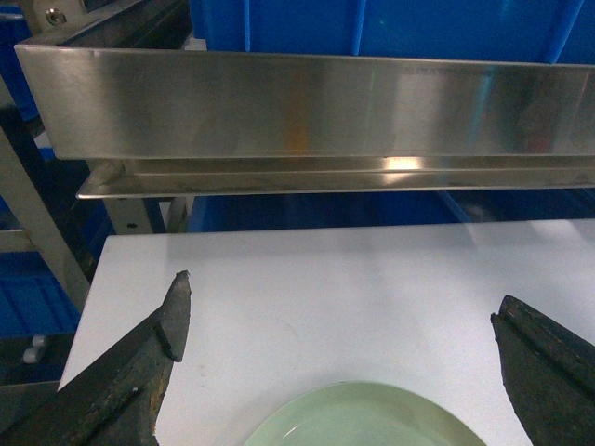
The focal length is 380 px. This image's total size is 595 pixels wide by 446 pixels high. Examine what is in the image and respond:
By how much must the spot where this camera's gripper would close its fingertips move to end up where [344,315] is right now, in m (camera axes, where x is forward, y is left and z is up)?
(0.211, -0.023, -0.046)

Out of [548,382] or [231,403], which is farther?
[231,403]

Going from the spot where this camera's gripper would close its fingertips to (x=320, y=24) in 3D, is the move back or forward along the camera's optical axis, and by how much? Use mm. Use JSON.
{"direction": "forward", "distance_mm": 124}

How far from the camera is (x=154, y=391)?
84mm

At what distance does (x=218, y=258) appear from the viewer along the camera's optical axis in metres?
0.34

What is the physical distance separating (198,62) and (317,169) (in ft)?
0.39

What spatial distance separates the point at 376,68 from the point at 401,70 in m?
0.02

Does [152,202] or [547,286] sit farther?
[152,202]

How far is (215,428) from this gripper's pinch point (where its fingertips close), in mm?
188

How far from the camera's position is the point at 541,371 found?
84 millimetres

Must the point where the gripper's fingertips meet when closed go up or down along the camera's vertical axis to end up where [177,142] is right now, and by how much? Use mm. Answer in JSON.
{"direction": "up", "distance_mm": 82}

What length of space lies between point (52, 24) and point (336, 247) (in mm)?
308

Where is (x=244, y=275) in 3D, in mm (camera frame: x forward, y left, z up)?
(332, 54, -38)

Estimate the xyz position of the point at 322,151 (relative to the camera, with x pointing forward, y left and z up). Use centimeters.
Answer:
(26.5, -1.1, 5.7)

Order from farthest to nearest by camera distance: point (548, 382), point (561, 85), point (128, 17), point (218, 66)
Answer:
point (128, 17) → point (561, 85) → point (218, 66) → point (548, 382)

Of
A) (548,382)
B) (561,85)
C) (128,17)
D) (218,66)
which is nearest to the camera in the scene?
(548,382)

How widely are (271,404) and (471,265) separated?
0.749 feet

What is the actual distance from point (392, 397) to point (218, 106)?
0.22 meters

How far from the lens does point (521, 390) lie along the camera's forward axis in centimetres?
9.2

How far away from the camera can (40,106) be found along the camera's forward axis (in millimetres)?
226

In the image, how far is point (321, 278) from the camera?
1.100 ft

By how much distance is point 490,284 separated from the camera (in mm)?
347

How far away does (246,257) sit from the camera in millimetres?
346

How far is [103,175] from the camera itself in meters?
0.29

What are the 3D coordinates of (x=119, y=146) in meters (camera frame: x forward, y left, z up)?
(0.246, 0.122, 0.056)

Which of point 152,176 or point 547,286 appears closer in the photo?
point 152,176
